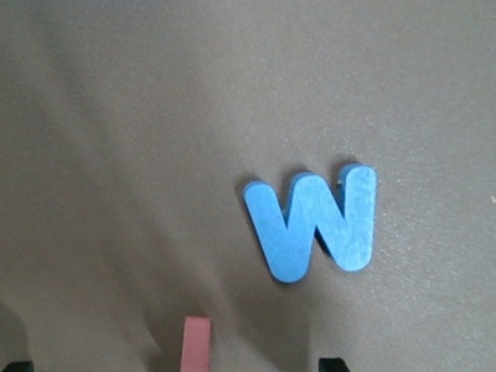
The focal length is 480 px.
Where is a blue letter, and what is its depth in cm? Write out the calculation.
Position in the image: (340, 221)
Edges: (257, 234), (374, 214)
Span in pixels = sqrt((374 - 257)^2 + (234 - 214)^2) = 119 px
Actual span ≈ 3.6 cm
Depth = focal length * actual span / span in pixels = 480 * 3.6 / 119 = 14.5 cm
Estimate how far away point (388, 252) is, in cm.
15.3
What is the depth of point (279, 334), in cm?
15.7
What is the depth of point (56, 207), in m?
0.149
